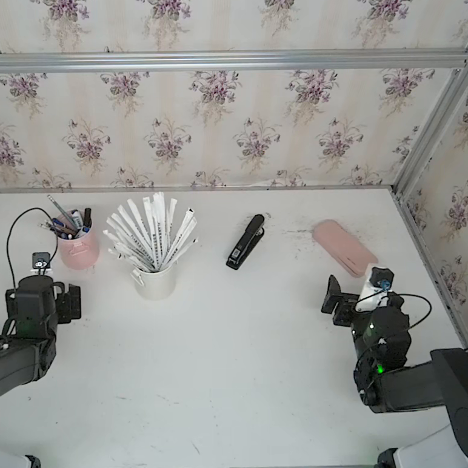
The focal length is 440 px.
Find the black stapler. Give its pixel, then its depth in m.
(235, 260), 1.056 m
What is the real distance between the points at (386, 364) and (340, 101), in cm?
64.8
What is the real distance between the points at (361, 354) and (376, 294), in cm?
10.6
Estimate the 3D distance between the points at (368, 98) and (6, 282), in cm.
91.8
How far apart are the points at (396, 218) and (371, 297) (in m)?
0.50
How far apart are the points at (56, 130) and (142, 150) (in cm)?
22.8
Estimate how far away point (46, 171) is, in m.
1.23
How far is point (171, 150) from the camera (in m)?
1.19
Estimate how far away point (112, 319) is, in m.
0.99
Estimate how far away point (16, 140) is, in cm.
114.1
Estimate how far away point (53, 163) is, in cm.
120.8
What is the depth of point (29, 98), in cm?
105.9
